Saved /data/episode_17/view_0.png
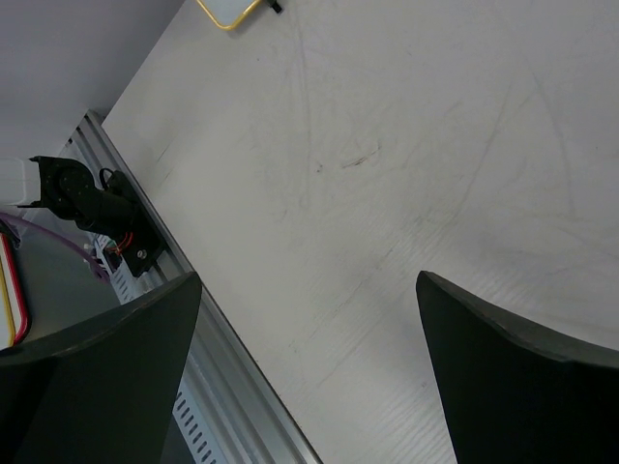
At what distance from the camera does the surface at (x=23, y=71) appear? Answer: 64.0 cm
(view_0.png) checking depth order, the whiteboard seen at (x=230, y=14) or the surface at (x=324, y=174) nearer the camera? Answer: The surface at (x=324, y=174)
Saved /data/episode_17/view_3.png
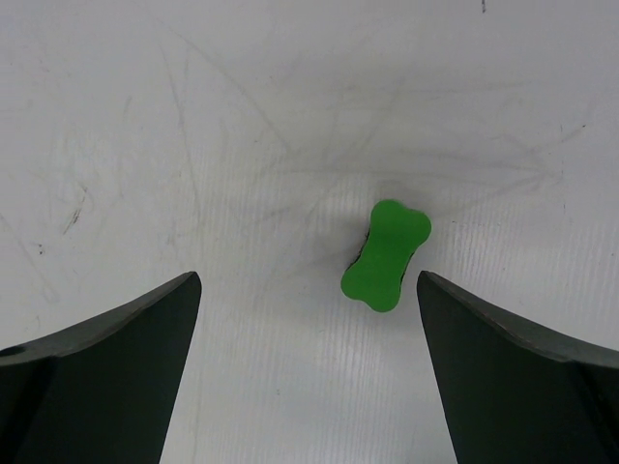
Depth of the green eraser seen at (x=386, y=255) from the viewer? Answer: 25.0 cm
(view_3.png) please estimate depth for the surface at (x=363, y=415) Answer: 27.9 cm
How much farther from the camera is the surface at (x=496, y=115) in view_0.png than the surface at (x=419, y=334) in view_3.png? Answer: 7.8 cm
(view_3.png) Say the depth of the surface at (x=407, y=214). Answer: 24.7 cm
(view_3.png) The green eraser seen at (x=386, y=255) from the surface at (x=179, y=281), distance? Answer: 15.2 cm
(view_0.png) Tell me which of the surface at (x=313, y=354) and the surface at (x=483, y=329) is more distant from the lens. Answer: The surface at (x=313, y=354)
